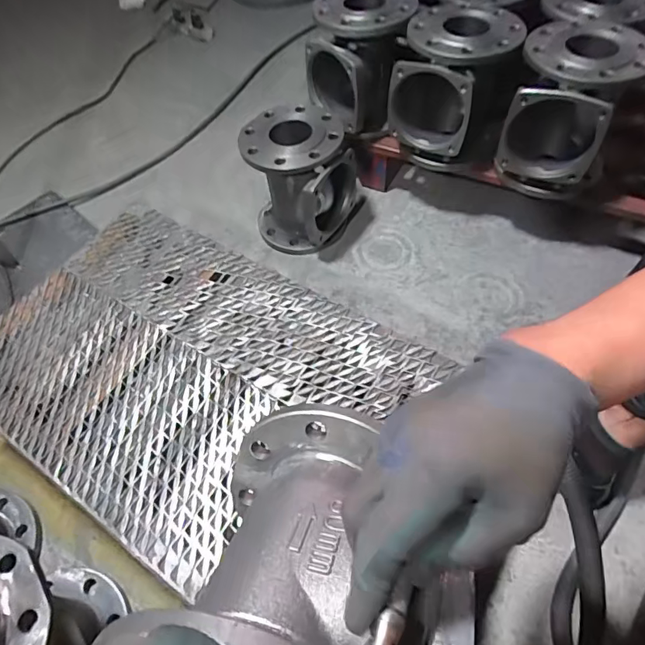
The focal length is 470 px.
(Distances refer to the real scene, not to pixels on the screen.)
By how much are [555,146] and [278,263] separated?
2.026 ft

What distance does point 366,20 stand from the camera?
2.666 feet

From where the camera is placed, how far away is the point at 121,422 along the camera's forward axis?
1.954ft

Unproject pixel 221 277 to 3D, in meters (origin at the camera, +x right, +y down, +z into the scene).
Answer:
(-0.155, -0.069, 0.716)

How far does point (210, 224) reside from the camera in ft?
3.446

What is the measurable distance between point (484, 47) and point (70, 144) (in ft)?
3.756

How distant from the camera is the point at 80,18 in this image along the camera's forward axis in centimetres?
120.9

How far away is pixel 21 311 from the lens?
0.690 meters

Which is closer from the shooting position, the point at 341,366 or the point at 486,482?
the point at 486,482

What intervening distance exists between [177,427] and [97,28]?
3.888ft

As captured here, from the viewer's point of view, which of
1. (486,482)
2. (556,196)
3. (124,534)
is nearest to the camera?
(486,482)

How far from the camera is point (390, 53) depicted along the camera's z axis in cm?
83.7

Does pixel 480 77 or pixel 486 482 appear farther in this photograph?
pixel 480 77

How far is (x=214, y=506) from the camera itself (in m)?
0.530

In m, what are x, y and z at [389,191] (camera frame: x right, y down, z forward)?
(0.157, -0.306, 1.090)

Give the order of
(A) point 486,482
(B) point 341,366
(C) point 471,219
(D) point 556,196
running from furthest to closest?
1. (C) point 471,219
2. (D) point 556,196
3. (B) point 341,366
4. (A) point 486,482

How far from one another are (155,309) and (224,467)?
0.264 metres

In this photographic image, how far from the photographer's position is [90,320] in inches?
26.73

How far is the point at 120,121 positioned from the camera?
1504 millimetres

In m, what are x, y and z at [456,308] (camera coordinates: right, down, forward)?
(0.261, -0.027, 0.911)

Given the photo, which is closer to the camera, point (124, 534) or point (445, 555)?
point (445, 555)

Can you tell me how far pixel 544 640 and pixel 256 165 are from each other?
2.727 ft

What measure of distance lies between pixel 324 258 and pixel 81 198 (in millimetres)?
596
